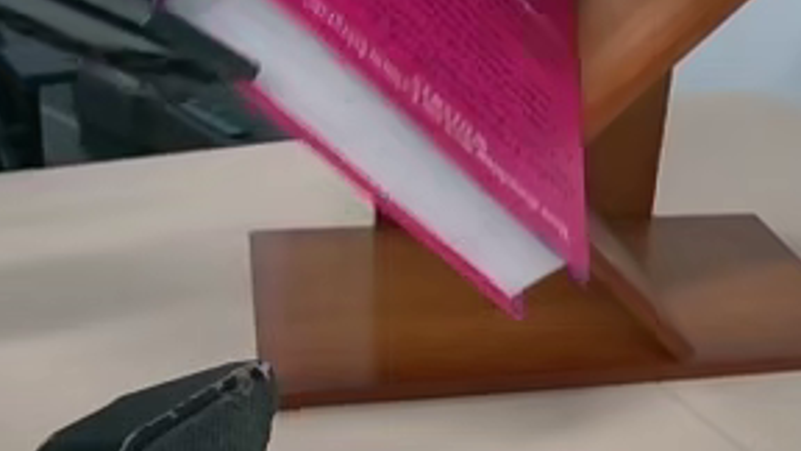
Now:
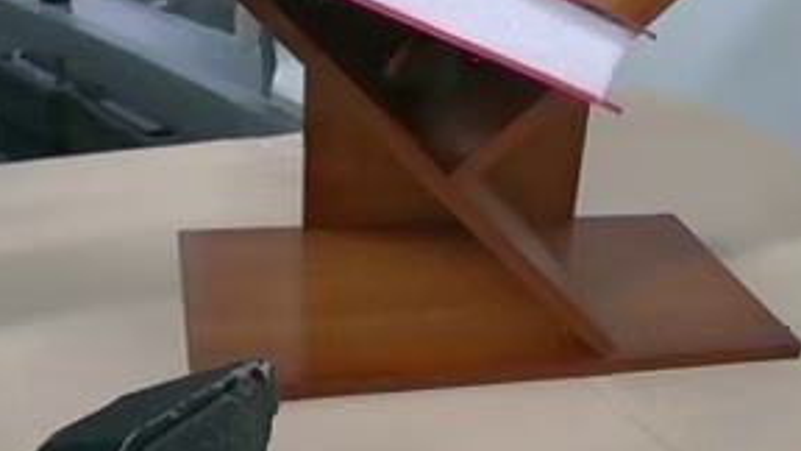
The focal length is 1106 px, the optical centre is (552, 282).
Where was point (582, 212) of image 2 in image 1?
[660, 212]
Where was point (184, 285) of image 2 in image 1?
[254, 287]
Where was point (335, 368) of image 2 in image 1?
[405, 371]
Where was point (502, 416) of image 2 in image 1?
[577, 421]
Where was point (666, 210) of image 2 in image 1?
[747, 210]
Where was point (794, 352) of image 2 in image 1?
out of view
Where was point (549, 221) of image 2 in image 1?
[626, 221]
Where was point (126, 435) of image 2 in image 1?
on the gripper
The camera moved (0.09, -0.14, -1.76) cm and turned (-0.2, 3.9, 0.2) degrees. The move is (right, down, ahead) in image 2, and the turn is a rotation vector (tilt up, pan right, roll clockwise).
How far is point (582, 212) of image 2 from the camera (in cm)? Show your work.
In image 1: (660, 212)
Lens distortion: small
With the camera's turn undone = (660, 212) rotated by (0.2, -3.9, -0.2) degrees = (584, 208)
Parallax in y = 208 − 212 = -4 px, too small to triangulate
Depth ≈ 70.2 cm
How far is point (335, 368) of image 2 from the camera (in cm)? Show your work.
In image 1: (405, 371)
Lens distortion: small
With the camera's turn undone = (405, 371) rotated by (0.2, -3.9, -0.2) degrees = (328, 369)
Parallax in x = 328 − 335 = -7 px, too small to triangulate
Depth ≈ 49.6 cm
